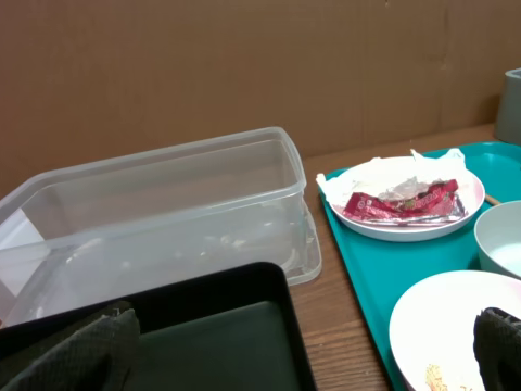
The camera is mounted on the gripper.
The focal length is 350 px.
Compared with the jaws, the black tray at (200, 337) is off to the left.
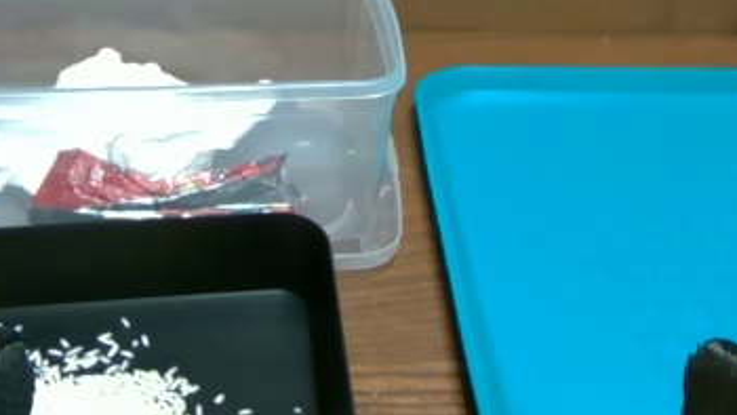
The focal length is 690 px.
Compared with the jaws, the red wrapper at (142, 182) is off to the left.
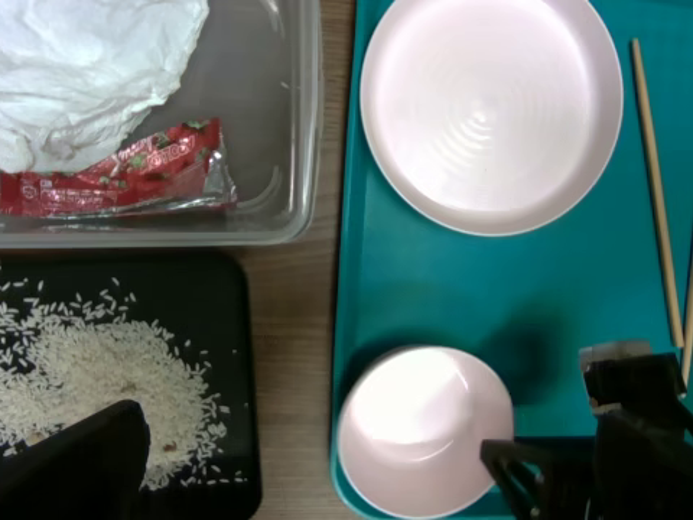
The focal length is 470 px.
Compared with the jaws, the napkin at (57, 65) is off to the left.
